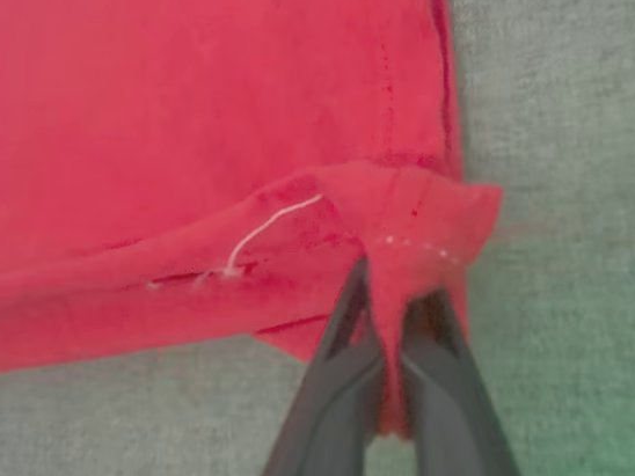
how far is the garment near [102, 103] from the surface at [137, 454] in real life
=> Roughly 9.2cm
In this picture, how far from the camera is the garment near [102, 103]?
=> Roughly 16.2cm
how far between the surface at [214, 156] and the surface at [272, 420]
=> Roughly 6.2cm
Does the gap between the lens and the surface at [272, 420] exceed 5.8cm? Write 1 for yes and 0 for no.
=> 1
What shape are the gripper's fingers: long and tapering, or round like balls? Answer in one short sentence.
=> The gripper's fingers are long and tapering.
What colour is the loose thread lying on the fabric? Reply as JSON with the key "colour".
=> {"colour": "white"}
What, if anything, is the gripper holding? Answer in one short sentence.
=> The gripper is pinching a fold of red fabric.
